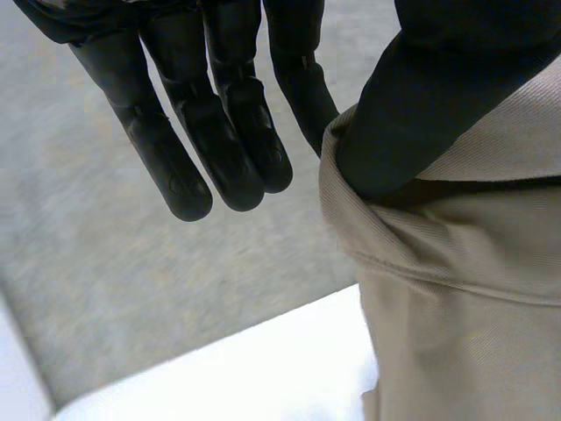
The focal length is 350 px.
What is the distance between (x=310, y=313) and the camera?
624 millimetres

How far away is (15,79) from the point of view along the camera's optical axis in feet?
1.851

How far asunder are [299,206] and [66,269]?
0.431 meters

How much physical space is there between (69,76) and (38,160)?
0.496ft

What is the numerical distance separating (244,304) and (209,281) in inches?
3.12

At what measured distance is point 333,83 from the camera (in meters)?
0.645

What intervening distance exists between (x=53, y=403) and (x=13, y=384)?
0.089 m

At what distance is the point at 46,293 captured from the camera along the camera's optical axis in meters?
0.598

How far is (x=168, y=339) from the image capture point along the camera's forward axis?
2.093ft

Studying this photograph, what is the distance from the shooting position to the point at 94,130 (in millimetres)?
590

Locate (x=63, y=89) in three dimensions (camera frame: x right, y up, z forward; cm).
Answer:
(-36.9, 21.1, 57.7)

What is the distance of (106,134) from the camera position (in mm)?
594

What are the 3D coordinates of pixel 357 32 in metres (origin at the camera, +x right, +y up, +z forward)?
(0.143, 0.340, 0.644)

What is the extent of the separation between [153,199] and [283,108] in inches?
11.35

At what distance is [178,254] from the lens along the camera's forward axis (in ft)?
2.064

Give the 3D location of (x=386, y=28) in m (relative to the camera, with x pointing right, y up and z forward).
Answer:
(0.200, 0.353, 0.651)

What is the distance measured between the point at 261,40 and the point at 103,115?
309 mm

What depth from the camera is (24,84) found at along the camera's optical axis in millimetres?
567
